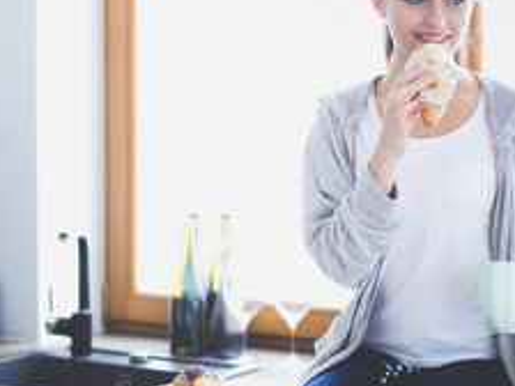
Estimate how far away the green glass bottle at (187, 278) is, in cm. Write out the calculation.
Edges: (189, 216), (189, 357)
Actual size ≈ 32.0 cm
Size in pixels = 357 - 216 = 141 px
Focal length ≈ 1160 px
Depth = focal length * actual size / size in pixels = 1160 * 32.0 / 141 = 263.3 cm
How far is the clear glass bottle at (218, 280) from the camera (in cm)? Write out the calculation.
Edges: (221, 214), (215, 344)
Actual size ≈ 29.4 cm
Size in pixels = sqrt((221 - 215)^2 + (344 - 214)^2) = 130 px
Depth = focal length * actual size / size in pixels = 1160 * 29.4 / 130 = 262.3 cm
